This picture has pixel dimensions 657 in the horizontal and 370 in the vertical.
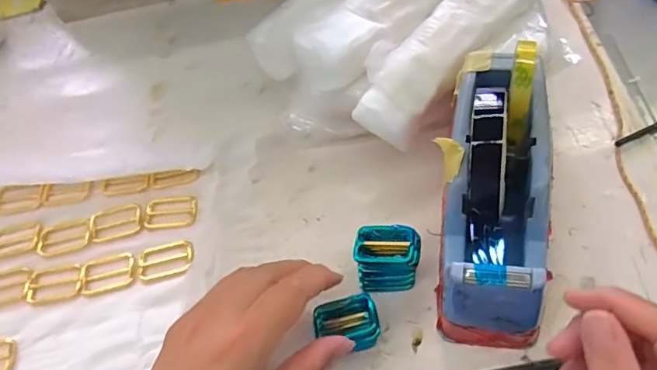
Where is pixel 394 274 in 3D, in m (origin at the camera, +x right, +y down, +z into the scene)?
(0.051, 0.069, 0.387)

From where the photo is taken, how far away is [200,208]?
467mm

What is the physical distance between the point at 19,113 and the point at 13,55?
0.100 metres

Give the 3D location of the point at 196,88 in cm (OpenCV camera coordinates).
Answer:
(-13.0, -9.6, 55.0)

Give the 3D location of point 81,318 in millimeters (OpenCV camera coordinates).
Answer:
(-196, 109, 440)

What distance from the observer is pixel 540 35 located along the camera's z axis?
40.8 cm

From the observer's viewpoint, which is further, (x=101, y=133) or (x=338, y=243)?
(x=101, y=133)

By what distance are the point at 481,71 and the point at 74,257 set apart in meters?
0.375

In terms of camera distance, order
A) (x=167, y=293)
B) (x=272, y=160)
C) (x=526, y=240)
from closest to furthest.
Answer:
(x=526, y=240), (x=167, y=293), (x=272, y=160)

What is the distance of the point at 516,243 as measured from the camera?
34.9cm

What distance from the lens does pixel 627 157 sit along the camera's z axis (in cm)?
40.9

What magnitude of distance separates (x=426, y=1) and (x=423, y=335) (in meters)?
0.280

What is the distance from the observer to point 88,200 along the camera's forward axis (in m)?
0.503

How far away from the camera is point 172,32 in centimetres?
60.9

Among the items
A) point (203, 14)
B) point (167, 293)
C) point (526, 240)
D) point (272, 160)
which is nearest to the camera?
point (526, 240)

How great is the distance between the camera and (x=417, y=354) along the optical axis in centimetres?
36.9

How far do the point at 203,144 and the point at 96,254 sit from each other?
131mm

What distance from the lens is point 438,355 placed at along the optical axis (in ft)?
1.199

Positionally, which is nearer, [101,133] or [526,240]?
[526,240]

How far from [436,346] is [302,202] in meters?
0.169

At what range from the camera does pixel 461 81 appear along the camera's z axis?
15.01 inches

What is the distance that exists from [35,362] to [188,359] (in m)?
0.214
